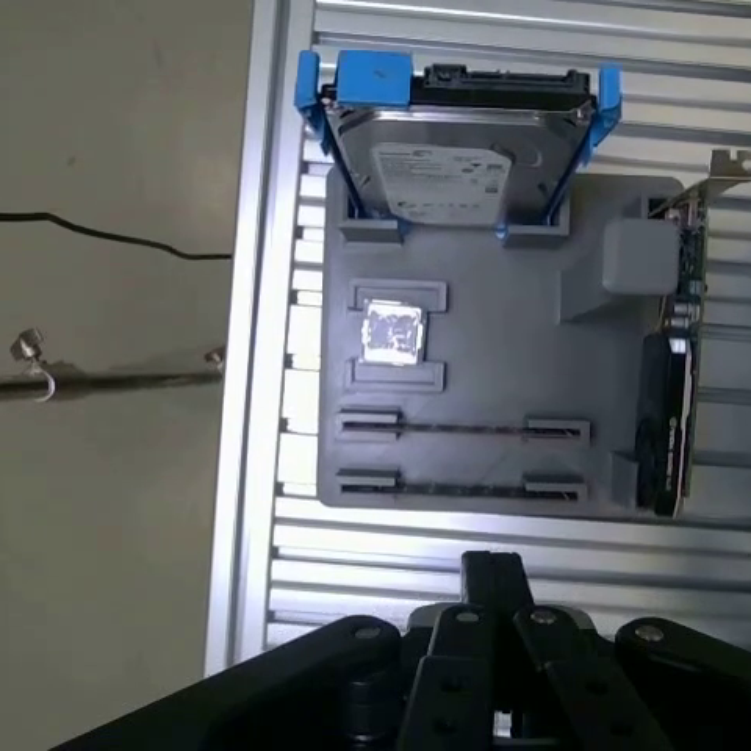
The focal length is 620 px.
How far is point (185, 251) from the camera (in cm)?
115.8
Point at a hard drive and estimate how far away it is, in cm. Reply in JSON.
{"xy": [449, 147], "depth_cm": 25.1}
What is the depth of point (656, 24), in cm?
37.5
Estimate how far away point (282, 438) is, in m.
0.379
